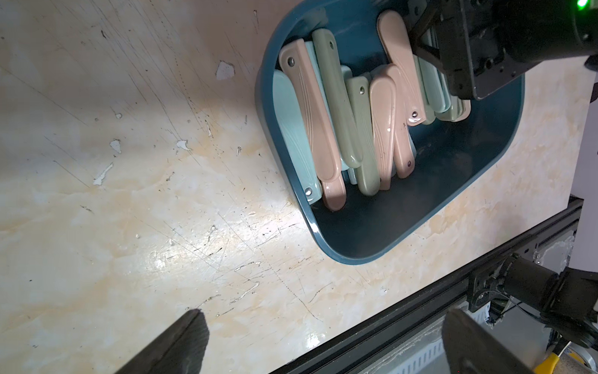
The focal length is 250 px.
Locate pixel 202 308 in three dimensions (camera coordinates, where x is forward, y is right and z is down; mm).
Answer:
(208, -75, 90)

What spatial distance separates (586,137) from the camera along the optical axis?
1.679 feet

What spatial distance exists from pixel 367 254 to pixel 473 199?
25.7 cm

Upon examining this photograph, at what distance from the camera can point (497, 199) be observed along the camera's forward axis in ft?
1.203

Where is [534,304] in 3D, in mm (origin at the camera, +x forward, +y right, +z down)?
(354, 359, 168)

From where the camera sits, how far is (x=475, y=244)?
1.209 ft

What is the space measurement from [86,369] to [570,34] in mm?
337

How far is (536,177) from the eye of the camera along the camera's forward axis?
40.8 centimetres

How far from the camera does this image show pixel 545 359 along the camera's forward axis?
0.601m

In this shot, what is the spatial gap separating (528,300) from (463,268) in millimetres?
115

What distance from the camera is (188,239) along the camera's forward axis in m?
0.192

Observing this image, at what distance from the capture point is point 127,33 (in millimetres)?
152

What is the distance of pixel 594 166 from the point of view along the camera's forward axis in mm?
509

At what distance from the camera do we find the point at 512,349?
0.501 m

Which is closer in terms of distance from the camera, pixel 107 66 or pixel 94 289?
pixel 107 66

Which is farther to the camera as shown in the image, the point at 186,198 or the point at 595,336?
the point at 595,336

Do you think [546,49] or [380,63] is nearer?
[546,49]

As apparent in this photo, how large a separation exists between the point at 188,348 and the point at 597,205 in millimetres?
835

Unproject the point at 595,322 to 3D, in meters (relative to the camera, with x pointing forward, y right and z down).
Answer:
(0.277, 0.362, 0.155)

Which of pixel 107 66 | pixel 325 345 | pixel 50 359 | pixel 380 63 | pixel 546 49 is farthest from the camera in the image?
pixel 325 345

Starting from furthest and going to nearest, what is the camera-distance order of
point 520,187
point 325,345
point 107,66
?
point 520,187
point 325,345
point 107,66

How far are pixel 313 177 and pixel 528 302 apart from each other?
1.401ft

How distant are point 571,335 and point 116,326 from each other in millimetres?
513
